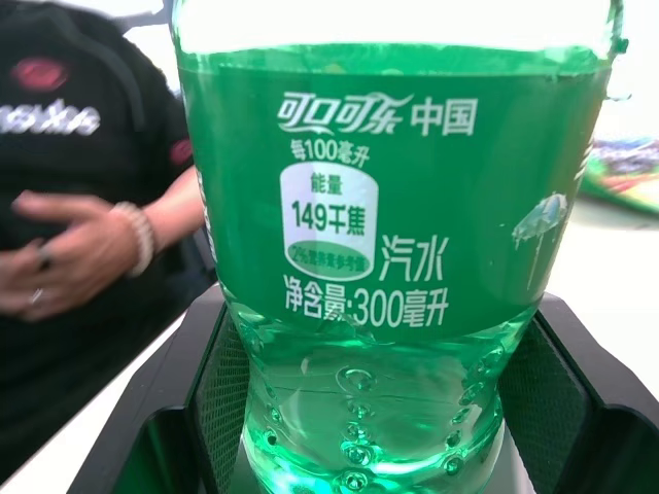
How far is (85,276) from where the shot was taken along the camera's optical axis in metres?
0.41

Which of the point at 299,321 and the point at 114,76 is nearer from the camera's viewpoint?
the point at 299,321

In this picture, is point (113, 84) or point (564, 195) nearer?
point (564, 195)

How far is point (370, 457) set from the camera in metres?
0.07

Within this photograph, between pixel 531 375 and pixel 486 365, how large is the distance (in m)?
0.01

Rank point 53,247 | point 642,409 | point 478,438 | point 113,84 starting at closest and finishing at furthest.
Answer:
1. point 642,409
2. point 478,438
3. point 53,247
4. point 113,84

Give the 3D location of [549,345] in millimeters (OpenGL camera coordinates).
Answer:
(37, -16, -67)

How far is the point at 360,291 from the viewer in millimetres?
57

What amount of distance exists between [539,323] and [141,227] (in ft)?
1.51

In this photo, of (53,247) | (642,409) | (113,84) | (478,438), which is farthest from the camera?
(113,84)

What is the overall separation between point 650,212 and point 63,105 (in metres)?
0.64

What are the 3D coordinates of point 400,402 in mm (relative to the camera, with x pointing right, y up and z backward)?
(12, -26, -68)

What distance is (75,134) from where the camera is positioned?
0.50m

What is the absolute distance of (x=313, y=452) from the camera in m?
0.08

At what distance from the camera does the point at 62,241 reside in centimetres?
39.1

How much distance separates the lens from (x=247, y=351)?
0.07 meters

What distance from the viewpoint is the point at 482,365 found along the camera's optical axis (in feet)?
0.22

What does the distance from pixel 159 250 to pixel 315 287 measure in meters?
0.48

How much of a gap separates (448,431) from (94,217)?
0.44 meters

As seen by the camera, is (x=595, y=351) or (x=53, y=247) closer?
(x=595, y=351)

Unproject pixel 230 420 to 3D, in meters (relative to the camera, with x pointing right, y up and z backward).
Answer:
(-0.018, -0.031, -0.073)

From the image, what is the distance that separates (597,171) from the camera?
381 mm
